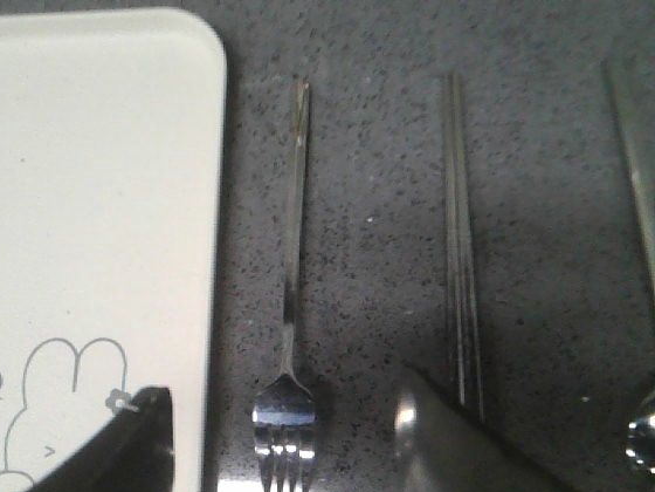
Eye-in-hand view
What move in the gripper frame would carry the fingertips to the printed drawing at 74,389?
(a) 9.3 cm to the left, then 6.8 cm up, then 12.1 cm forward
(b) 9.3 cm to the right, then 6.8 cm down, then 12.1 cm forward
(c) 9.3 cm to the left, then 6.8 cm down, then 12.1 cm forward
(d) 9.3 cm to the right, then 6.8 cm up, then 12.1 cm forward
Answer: c
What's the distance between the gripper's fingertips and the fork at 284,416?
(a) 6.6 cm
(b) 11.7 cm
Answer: b
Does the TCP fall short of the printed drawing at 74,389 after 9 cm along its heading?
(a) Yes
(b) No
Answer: a
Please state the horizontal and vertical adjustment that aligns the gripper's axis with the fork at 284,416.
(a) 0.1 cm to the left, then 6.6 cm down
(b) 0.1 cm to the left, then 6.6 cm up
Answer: a
